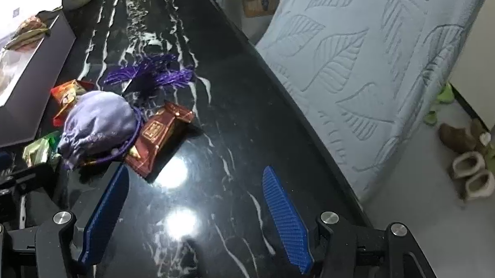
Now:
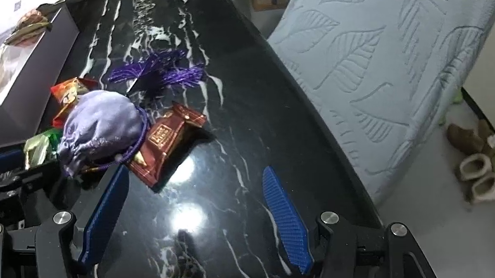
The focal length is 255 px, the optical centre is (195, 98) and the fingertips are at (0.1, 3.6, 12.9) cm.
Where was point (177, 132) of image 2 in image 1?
[168, 126]
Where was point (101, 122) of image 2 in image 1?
[99, 119]
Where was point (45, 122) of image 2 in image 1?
[45, 121]
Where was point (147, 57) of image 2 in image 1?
[141, 60]
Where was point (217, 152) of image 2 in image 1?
[205, 144]
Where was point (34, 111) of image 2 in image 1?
[34, 112]
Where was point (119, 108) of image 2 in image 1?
[115, 107]
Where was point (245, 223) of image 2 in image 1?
[232, 208]
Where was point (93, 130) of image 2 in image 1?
[92, 126]
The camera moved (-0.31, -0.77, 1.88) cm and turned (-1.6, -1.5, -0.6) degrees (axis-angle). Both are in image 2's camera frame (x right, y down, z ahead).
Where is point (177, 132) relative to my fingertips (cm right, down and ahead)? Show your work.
In image 1: (168, 126)
Lens distortion: small
With the camera's turn undone = (168, 126) rotated by (1.6, 1.5, 0.6) degrees = (175, 119)
Shift in y = 119 − 132 = -13 px
Pixels from centre = 119 − 98 = 21 px
Depth = (focal length × move down − pixels from centre × move ahead) / shift = (255 × (-0.77) − 21 × 1.88) / (-13) = (-196.35 − 39.48) / (-13) = -235.83 / (-13) = 18.1 cm
Right of the camera = (x − centre x) × depth / focal length = (177 − 195) × 18.1 / 255 = -1.3 cm
Down from the camera = (y − centre y) × depth / focal length = (132 − 98) × 18.1 / 255 = 2.4 cm
From the fingertips = (right, down, depth) − fingertips = (-1.3, 2.4, 18.1) − (0.1, 3.6, 12.9) = (-1.4, -1.2, 5.2) cm
Between the fingers? no
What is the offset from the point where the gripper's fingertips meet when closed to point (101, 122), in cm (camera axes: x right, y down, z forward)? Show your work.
In image 1: (99, 119)
Lens distortion: too large to triangulate
Depth by eye ≈ 18.2 cm
Right of the camera ≈ -7.1 cm
Down from the camera ≈ 1.8 cm
From the fingertips = (right, down, depth) − fingertips = (-7.1, 1.8, 18.2) − (0.1, 3.6, 12.9) = (-7.2, -1.8, 5.3) cm
Between the fingers? no
